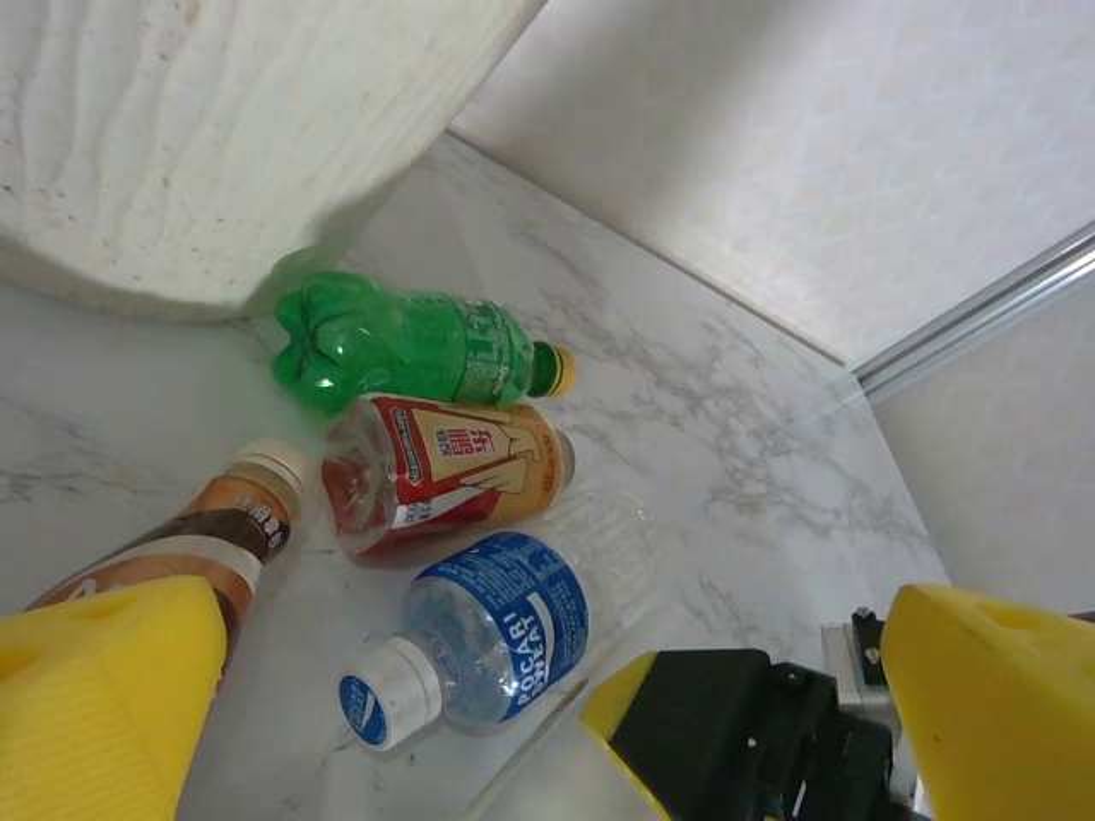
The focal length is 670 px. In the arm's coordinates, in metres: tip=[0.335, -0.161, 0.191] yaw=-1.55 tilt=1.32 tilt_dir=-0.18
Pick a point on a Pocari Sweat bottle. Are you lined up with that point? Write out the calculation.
Pocari Sweat bottle: at (503, 616)
Where the gripper would land, going straight down: (183, 815)
Gap right in the picture ≈ 0.069 m
Gap up in the picture ≈ 0.062 m
Picture right, in the arm's axes = (cos(yaw), sin(yaw)) = (cos(-1.55), sin(-1.55)) = (0.021, -1.000)
Picture up, in the arm's axes = (-sin(yaw), cos(yaw)) = (1.000, 0.021)
Move = gap right × picture right + gap up × picture up = 0.069 × (0.021, -1.000) + 0.062 × (1.000, 0.021) = (0.063, -0.068) m
New position = tip + move = (0.335, -0.161) + (0.063, -0.068) = (0.398, -0.229) m
Distance to move = √(0.063² + (-0.068)²) = 0.093 m
Lined up (within 0.02 m)? 0.093 ≥ 0.02, so no
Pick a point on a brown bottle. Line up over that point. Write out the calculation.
Brown bottle: at (230, 531)
Where the gripper would land, going straight down: (183, 815)
Gap right in the picture ≈ -0.023 m (measured in the arm's xy plane; from this camera angle, the point appears right of the landing spot)
Gap up in the picture ≈ 0.071 m
Picture right, in the arm's axes = (cos(yaw), sin(yaw)) = (cos(-1.55), sin(-1.55)) = (0.021, -1.000)
Picture up, in the arm's axes = (-sin(yaw), cos(yaw)) = (1.000, 0.021)
Move = gap right × picture right + gap up × picture up = -0.023 × (0.021, -1.000) + 0.071 × (1.000, 0.021) = (0.071, 0.024) m
New position = tip + move = (0.335, -0.161) + (0.071, 0.024) = (0.406, -0.137) m
Distance to move = √(0.071² + 0.024²) = 0.075 m
Lined up to begin with (within 0.02 m)? 0.075 ≥ 0.02, so no
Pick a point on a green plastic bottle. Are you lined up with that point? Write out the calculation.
Green plastic bottle: at (363, 337)
Where the gripper would land, going straight down: (183, 815)
Gap right in the picture ≈ -0.004 m
Gap up in the picture ≈ 0.163 m
Picture right, in the arm's axes = (cos(yaw), sin(yaw)) = (cos(-1.55), sin(-1.55)) = (0.021, -1.000)
Picture up, in the arm's axes = (-sin(yaw), cos(yaw)) = (1.000, 0.021)
Move = gap right × picture right + gap up × picture up = -0.004 × (0.021, -1.000) + 0.163 × (1.000, 0.021) = (0.163, 0.007) m
New position = tip + move = (0.335, -0.161) + (0.163, 0.007) = (0.498, -0.154) m
Distance to move = √(0.163² + 0.007²) = 0.163 m
Lined up (within 0.02 m)? 0.163 ≥ 0.02, so no
